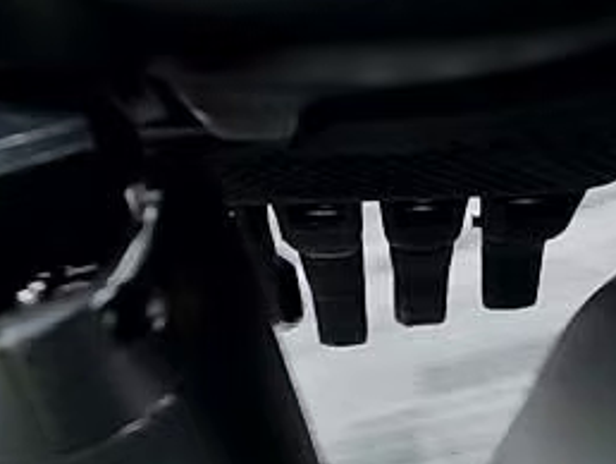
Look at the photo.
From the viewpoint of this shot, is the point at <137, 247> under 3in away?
Yep
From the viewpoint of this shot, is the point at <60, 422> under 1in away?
Nope
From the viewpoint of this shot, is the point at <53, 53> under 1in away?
Nope
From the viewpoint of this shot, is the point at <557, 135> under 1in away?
Nope
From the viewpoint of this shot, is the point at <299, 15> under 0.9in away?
Nope
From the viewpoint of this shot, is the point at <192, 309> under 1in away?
Nope
